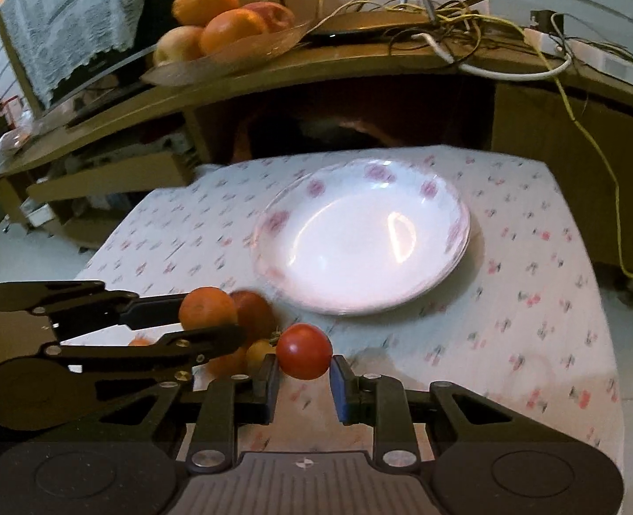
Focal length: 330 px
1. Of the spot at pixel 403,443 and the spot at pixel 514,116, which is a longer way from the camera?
spot at pixel 514,116
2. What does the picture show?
A black gripper holds a small round red fruit near an empty white plate with pink flowers, on a floral tablecloth with more fruit nearby.
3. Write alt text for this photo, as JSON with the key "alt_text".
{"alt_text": "Black gripper holding a small red fruit beside an empty floral plate on a patterned tablecloth, with a bowl of fruit and cables behind"}
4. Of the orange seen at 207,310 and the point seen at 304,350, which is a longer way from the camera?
orange
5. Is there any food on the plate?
No, the plate is empty.
